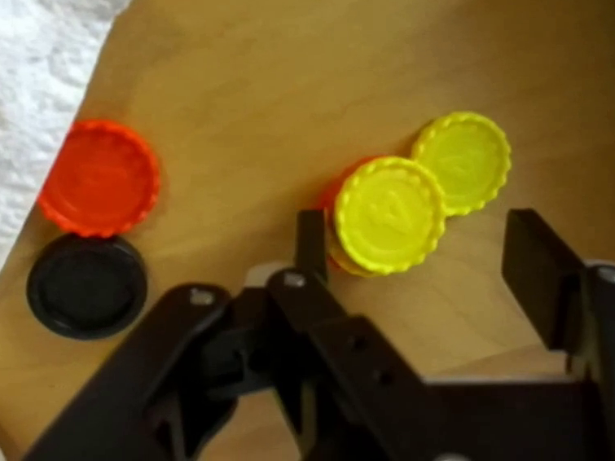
[request] Is the black disc @ (85, 288) too wide to fit in the gripper, which opens to 1.4 centimetres? Yes or no?
[reply] yes
[request] In this wrist-camera shot, is the black disc @ (85, 288) to the right or the left of the yellow disc @ (461, 148)?
[reply] left
[request] To bring the yellow disc @ (461, 148) to the red disc @ (99, 193), should the robot move it toward the left or the right side of the image?
[reply] left
